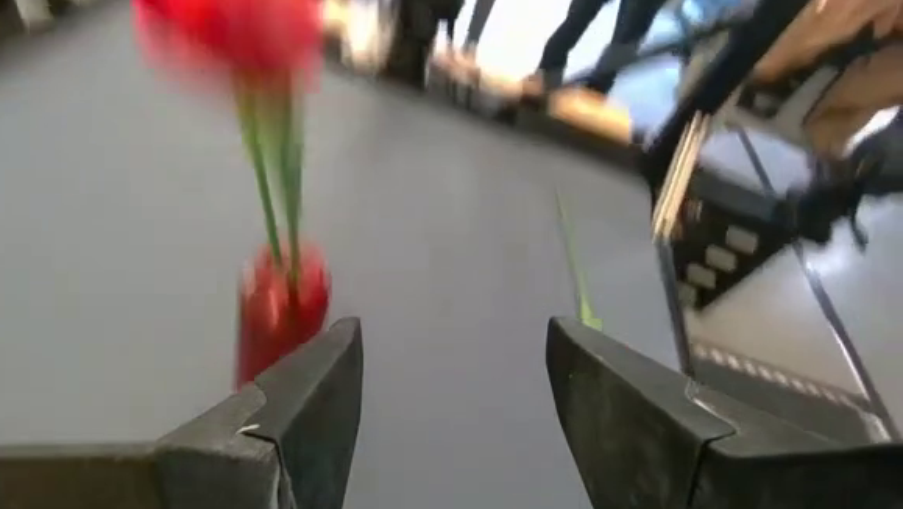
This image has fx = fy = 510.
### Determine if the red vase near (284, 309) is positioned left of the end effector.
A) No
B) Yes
B) Yes

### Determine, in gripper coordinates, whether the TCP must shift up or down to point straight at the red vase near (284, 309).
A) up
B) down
B) down

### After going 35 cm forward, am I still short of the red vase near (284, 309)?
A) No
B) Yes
A) No

